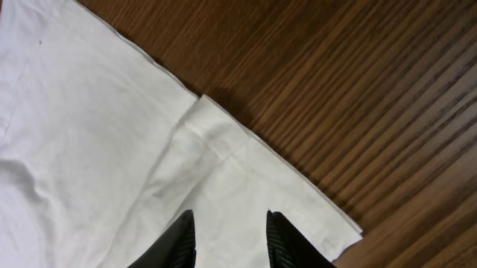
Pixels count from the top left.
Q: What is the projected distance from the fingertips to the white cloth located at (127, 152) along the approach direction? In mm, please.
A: 107 millimeters.
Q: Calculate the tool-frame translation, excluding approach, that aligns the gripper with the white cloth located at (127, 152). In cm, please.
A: Left by 9.3 centimeters; down by 2.9 centimeters.
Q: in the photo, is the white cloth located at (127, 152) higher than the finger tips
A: Yes.
